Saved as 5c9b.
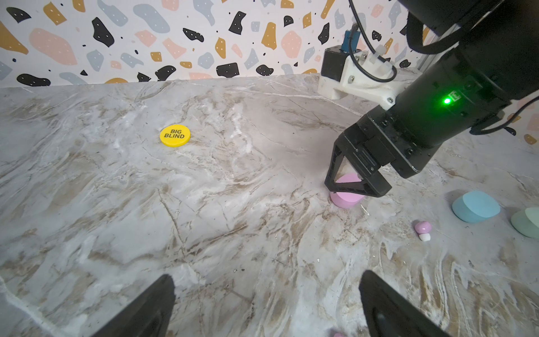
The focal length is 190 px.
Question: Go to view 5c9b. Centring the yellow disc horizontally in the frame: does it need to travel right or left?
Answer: right

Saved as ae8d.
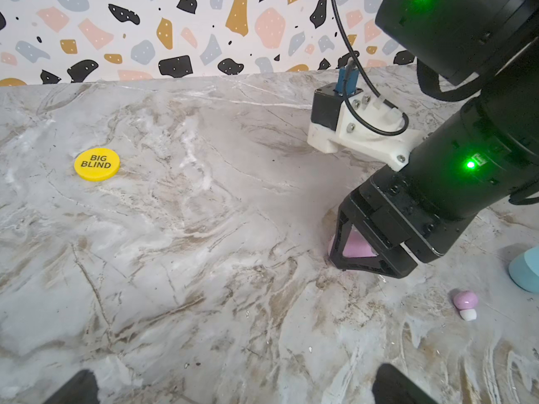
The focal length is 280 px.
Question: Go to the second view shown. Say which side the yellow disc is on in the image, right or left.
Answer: left

